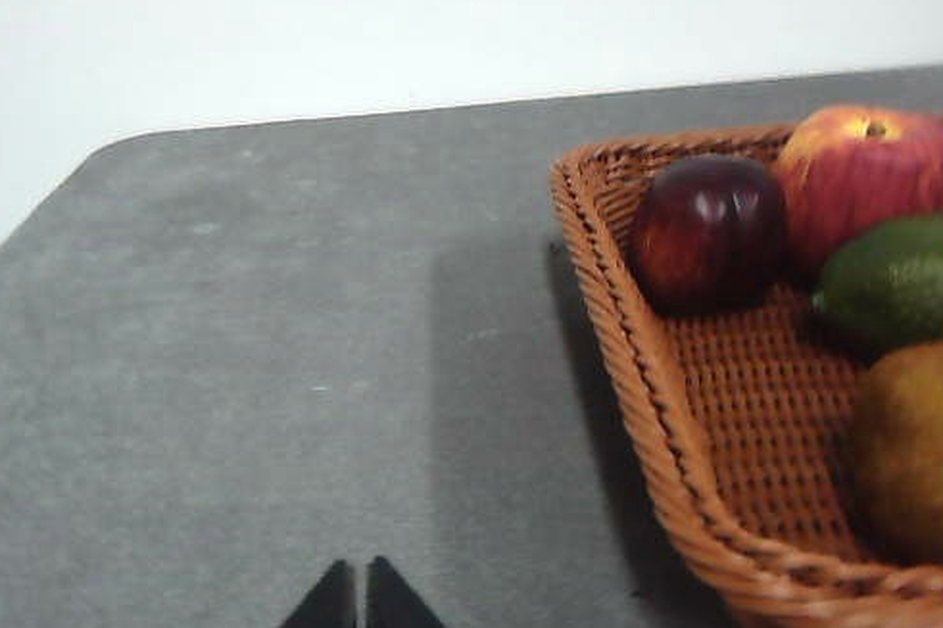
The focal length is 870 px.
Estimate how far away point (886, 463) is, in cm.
24.3
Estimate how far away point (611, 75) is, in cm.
68.5
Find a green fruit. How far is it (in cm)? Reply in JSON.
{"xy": [903, 279], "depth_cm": 30.6}
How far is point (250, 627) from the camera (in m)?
0.270
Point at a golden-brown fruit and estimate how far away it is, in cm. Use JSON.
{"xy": [907, 448], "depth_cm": 23.8}
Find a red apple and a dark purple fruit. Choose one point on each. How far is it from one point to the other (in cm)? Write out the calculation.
Red apple: pixel (870, 173), depth ≈ 33.8 cm
Dark purple fruit: pixel (709, 231), depth ≈ 34.3 cm
Offset in the image plane ≈ 6.3 cm
Depth offset = 34.3 - 33.8 = 0.5 cm
Distance = sqrt(offset in the image plane^2 + depth offset^2) = sqrt(6.3^2 + 0.5^2) = 6.3 cm
